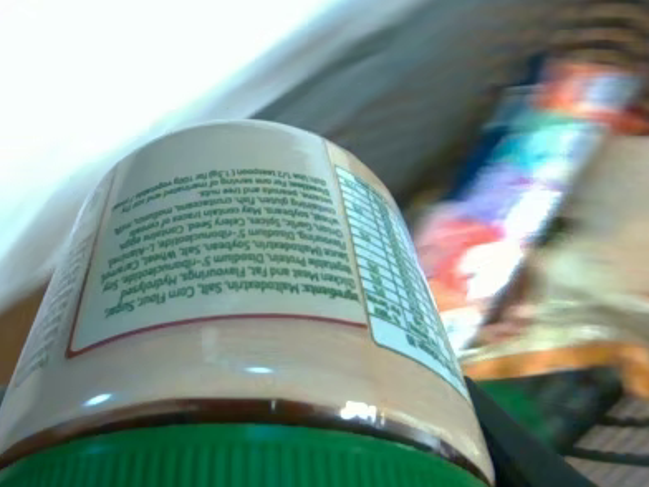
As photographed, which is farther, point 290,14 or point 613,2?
point 290,14

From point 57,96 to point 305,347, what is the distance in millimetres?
437

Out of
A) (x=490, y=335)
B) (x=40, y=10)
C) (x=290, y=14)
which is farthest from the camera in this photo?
(x=290, y=14)

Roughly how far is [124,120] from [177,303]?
464mm

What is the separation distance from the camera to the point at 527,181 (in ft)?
1.370

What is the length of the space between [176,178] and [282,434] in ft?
0.150

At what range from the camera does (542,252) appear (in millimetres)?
425

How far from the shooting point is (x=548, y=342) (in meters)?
0.436

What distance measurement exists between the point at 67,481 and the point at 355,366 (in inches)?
1.37

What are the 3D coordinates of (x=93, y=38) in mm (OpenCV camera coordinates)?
(-182, -161, 398)

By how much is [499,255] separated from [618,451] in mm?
164

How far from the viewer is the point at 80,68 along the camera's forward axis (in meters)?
0.411

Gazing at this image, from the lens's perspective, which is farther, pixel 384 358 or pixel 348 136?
pixel 348 136

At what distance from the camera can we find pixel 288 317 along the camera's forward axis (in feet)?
0.225

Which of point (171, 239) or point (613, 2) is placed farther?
point (613, 2)

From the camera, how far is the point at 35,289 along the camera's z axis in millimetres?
585

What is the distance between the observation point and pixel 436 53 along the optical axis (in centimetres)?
42.9

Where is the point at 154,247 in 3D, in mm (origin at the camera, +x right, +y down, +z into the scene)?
(-25, 1, 75)

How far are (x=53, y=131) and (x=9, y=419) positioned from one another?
442 millimetres

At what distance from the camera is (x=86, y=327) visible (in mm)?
69

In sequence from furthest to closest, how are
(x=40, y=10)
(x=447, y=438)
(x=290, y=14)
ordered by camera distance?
(x=290, y=14) → (x=40, y=10) → (x=447, y=438)

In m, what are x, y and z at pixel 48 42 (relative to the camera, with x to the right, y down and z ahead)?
(-0.208, -0.152, 0.377)

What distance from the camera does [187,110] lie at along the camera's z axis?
523 mm
